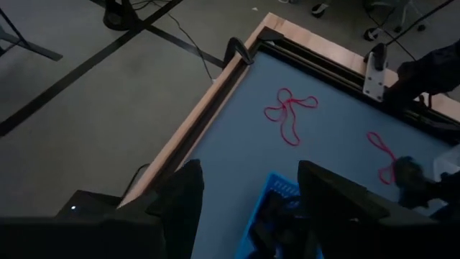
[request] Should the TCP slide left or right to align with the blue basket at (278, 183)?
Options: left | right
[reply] right
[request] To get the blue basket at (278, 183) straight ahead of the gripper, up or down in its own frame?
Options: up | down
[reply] down
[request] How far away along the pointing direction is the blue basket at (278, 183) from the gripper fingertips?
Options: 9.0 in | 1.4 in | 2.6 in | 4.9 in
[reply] 9.0 in
